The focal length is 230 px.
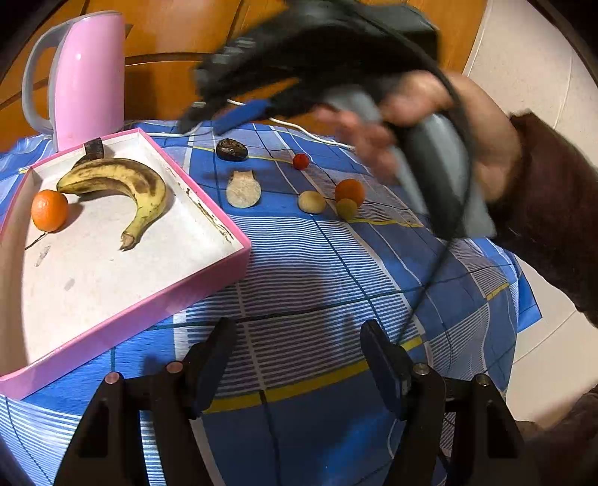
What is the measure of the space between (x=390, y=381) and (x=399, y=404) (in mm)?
11

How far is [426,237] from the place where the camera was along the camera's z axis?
30.0 cm

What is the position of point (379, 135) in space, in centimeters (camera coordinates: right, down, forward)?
(3.7, -5.7, 8.8)

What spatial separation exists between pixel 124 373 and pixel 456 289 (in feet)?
1.03

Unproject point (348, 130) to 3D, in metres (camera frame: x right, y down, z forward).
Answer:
(0.025, -0.062, 0.095)

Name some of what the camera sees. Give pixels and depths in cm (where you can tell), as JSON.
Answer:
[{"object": "orange", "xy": [49, 210]}, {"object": "pink tray", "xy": [224, 258]}, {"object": "banana", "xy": [123, 187], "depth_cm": 15.0}]

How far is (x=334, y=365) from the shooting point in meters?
0.12

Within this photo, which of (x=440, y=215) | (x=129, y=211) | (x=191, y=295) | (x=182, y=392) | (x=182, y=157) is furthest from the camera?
(x=182, y=157)

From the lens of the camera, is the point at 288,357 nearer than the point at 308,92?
No

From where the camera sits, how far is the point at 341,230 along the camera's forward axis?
0.24m

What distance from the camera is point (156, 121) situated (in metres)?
0.34

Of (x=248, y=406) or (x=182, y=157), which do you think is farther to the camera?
(x=182, y=157)

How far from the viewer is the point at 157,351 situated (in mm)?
97

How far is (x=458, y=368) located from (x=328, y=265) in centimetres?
15.9

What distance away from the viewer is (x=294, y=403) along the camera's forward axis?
103mm

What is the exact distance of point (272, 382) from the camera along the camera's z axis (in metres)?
0.11

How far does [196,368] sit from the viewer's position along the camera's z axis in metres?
0.07

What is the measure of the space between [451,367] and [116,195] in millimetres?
349
